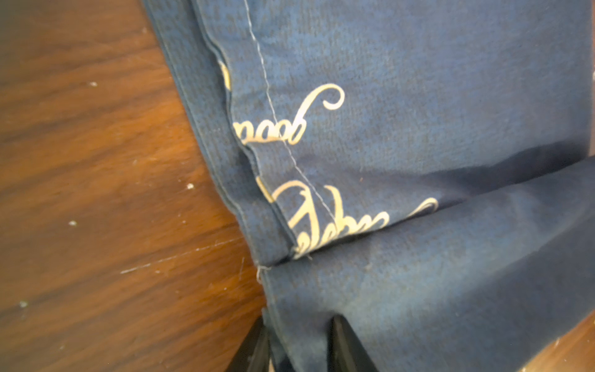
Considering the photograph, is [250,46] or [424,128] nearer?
[250,46]

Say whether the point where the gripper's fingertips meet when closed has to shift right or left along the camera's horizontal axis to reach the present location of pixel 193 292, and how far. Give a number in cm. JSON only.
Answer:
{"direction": "left", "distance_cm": 4.4}

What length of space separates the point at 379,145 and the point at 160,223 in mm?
101

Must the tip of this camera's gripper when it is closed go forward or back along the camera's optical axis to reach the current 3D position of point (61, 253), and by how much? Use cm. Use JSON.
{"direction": "back", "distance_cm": 2.2}

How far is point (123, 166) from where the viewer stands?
77 millimetres

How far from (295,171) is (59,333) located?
10.3 cm

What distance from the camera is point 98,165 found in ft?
0.244

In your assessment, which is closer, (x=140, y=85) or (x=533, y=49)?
(x=140, y=85)

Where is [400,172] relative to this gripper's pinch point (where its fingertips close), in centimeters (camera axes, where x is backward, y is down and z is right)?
(-1.0, -5.9, 5.2)

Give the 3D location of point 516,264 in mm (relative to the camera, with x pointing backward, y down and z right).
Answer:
(-117, 40, 125)

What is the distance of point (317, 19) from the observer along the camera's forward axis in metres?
0.090

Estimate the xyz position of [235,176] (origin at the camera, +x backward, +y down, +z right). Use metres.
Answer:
(-0.083, -0.005, -0.024)

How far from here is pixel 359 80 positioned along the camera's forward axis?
0.098m

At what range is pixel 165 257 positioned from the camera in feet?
0.273

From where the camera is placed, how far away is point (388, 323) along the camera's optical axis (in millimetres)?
97

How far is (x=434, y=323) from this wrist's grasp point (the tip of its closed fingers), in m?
0.072

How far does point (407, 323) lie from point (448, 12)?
0.155 m

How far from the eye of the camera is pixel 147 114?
3.04 inches

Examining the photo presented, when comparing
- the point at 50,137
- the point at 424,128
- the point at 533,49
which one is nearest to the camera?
the point at 50,137

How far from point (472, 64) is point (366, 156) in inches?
3.51

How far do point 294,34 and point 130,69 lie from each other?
0.063 m

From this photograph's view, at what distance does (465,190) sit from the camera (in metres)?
0.116

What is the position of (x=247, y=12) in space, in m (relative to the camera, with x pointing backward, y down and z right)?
(-0.083, -0.066, -0.020)

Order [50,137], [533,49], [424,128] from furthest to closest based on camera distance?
[533,49]
[424,128]
[50,137]

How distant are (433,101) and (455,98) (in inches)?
0.63

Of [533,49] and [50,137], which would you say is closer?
[50,137]

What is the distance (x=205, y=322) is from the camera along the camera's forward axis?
0.090m
